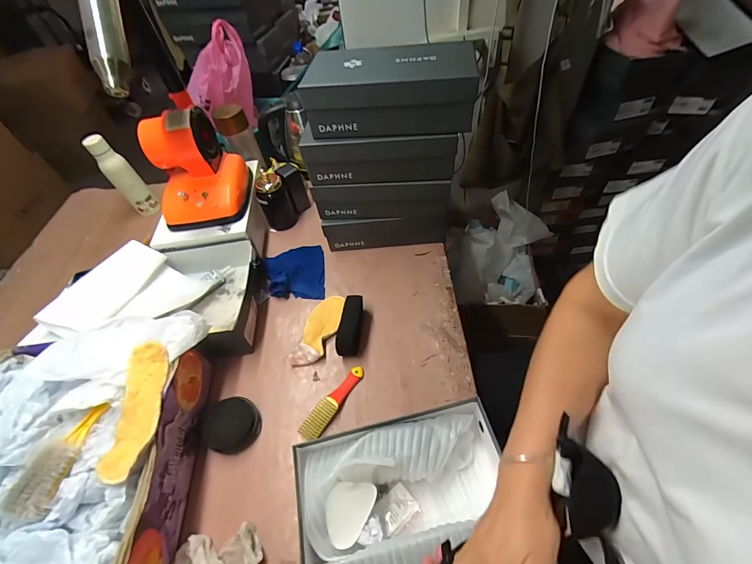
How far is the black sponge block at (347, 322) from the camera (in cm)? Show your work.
Edges: (353, 295), (346, 357)
True size ≈ 13.1 cm
Size in the image = √((353 - 346)² + (357 - 295)²) = 62 px
Focal length ≈ 340 px
Depth = focal length × true size / size in the image = 340 × 13.1 / 62 = 71.8 cm
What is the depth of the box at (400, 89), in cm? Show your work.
Edges: (298, 96), (479, 83)
True size ≈ 33.2 cm
Size in the image = √((479 - 298)² + (96 - 83)²) = 181 px
Depth = focal length × true size / size in the image = 340 × 33.2 / 181 = 62.4 cm
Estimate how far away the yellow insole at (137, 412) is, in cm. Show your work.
Edges: (158, 342), (115, 484)
True size ≈ 22.2 cm
Size in the image = √((158 - 115)² + (484 - 342)²) = 148 px
Depth = focal length × true size / size in the image = 340 × 22.2 / 148 = 51.0 cm
